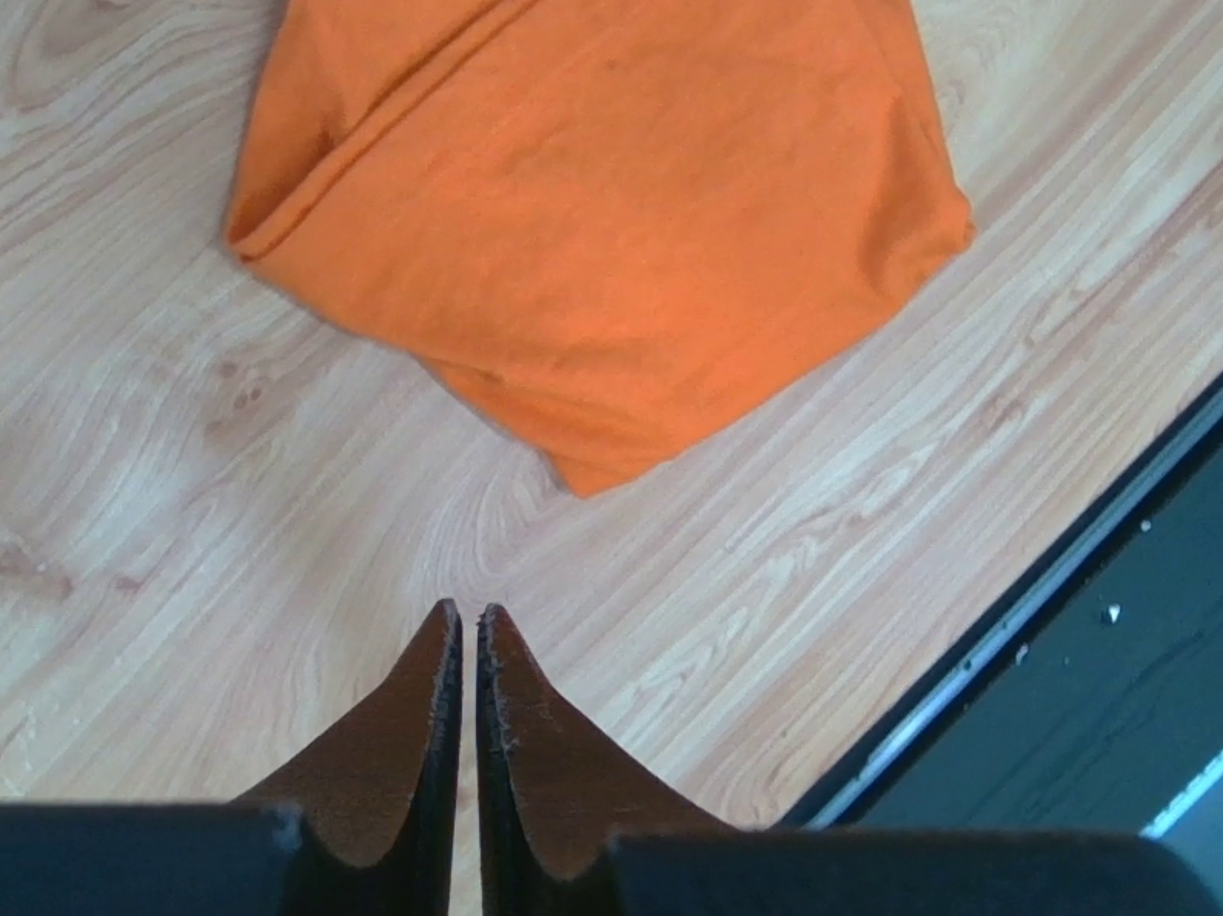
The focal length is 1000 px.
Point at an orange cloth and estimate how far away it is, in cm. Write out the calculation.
Pixel: (592, 185)
Opposite edges: (230, 214), (969, 214)
Size in the image = 969 − 230 = 739 px
True size ≈ 24.3 cm
Distance = focal length × true size / size in the image = 1000 × 24.3 / 739 = 32.9 cm
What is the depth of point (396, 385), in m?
0.33
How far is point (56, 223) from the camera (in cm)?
29.6
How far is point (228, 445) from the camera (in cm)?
32.3
